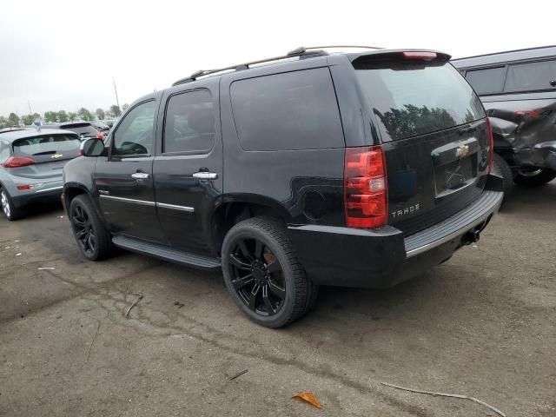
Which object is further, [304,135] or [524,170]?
[524,170]

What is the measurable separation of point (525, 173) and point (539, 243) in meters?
2.47

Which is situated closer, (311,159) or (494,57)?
(311,159)

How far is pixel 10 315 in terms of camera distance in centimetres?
379

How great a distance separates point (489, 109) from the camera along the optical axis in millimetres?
5645

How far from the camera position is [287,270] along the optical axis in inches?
114

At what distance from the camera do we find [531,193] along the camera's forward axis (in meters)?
6.34

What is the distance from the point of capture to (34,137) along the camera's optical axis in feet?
25.7

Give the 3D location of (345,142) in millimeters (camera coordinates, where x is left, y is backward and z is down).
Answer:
(-393, -2527, -383)

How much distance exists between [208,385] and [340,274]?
1.05 meters

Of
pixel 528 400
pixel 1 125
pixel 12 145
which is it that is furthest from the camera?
pixel 1 125

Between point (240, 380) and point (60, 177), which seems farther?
point (60, 177)

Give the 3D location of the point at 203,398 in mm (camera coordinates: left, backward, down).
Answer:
(429, -2504, 1098)

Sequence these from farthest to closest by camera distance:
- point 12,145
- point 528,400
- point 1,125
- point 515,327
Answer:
point 1,125 > point 12,145 > point 515,327 > point 528,400

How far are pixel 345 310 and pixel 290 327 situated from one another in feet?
1.58

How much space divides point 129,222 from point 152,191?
0.69 meters

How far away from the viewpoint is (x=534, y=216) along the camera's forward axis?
5285 millimetres

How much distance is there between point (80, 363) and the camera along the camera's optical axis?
2967 mm

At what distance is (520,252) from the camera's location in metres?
4.22

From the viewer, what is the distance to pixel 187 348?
3.04m

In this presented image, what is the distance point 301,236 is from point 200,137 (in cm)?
129

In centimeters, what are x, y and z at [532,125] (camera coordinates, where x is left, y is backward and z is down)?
(-311, -528, -101)

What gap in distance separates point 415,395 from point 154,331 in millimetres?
1955
